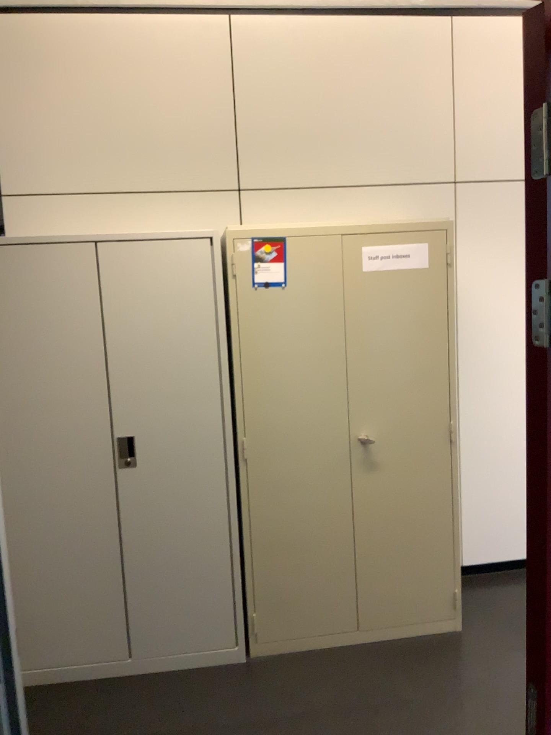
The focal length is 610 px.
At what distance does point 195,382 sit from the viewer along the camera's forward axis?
2578 mm

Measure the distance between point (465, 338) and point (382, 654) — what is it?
5.15ft

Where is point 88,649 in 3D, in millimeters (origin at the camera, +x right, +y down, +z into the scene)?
(-795, 1241, 2637)

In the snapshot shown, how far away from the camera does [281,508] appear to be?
107 inches

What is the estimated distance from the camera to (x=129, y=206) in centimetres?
298

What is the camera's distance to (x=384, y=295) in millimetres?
2686

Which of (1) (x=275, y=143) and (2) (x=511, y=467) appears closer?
(1) (x=275, y=143)

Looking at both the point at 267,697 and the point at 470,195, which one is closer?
the point at 267,697

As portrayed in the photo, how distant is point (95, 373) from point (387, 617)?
172cm

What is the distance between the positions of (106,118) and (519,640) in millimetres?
3089

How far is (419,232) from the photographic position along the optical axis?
268cm

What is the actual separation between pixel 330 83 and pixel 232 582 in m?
2.43

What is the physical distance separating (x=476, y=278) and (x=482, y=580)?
1653 mm

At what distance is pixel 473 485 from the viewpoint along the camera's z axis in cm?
330

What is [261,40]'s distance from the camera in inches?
118

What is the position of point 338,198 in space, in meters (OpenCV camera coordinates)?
(0.33, -0.82, 3.13)

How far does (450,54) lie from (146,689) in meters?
3.32

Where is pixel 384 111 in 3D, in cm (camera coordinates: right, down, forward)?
(56, -125, 311)

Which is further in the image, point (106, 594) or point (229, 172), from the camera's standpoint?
point (229, 172)

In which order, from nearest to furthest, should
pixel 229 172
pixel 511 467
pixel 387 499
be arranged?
pixel 387 499 < pixel 229 172 < pixel 511 467

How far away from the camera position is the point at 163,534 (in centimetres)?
263

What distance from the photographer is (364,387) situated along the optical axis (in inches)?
107

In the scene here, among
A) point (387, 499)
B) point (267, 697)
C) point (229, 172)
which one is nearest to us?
point (267, 697)
